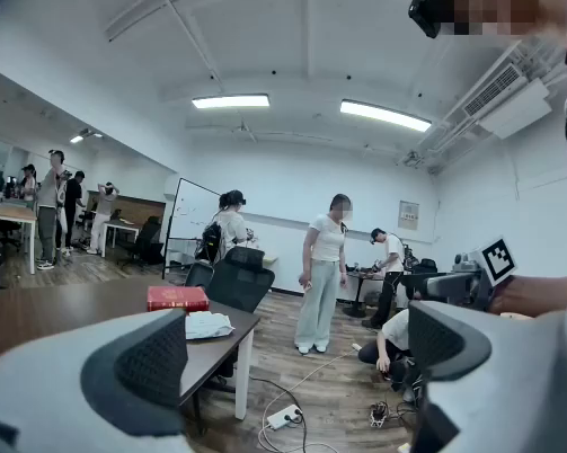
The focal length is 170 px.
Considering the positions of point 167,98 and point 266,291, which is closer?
point 266,291

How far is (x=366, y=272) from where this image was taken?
2.652 m

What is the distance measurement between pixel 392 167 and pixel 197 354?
3986 millimetres

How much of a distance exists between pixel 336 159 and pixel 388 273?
237.5cm

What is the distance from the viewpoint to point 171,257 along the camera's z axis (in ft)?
11.736

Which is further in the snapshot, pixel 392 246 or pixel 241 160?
pixel 241 160

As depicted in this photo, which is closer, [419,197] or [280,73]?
[280,73]

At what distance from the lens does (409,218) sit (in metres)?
2.909

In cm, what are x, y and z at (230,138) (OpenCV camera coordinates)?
(-125.8, -205.7, 367.1)

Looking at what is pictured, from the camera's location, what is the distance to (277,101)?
254.9cm

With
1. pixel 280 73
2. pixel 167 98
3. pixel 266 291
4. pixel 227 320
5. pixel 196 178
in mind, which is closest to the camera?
pixel 227 320

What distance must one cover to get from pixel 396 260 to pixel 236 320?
2279 mm

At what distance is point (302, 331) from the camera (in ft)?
5.115

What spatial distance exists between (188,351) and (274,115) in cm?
351.8

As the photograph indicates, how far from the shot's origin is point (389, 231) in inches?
116.79

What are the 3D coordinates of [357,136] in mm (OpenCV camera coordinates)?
(1382, -1711, 2826)

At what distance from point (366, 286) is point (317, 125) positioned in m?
3.247

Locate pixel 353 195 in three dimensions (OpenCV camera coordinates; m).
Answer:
(1.360, -0.613, 3.135)

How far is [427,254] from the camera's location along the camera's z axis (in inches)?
109.99

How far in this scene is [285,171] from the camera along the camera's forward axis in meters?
3.397

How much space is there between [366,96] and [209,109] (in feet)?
9.990

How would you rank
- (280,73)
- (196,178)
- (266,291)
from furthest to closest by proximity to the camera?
(196,178) > (280,73) > (266,291)

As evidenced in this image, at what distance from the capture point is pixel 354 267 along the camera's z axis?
2828 millimetres
